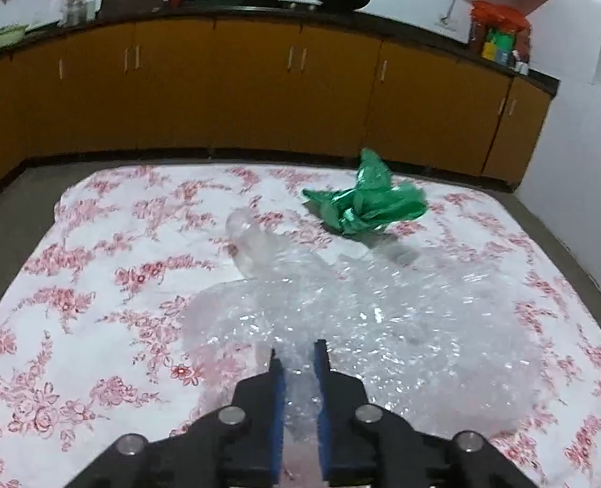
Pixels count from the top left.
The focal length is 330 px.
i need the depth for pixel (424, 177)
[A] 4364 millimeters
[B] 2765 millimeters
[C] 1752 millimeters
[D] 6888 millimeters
C
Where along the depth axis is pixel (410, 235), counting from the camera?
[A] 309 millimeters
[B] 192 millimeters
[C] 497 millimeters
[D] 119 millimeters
A
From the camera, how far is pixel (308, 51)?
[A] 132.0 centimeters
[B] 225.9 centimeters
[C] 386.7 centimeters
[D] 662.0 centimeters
A
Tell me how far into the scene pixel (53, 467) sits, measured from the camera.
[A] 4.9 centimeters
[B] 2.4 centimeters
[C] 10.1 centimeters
C
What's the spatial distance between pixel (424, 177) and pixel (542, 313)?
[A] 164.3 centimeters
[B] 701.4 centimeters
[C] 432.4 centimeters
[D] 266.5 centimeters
A
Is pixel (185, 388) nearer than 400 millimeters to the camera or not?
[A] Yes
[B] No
A
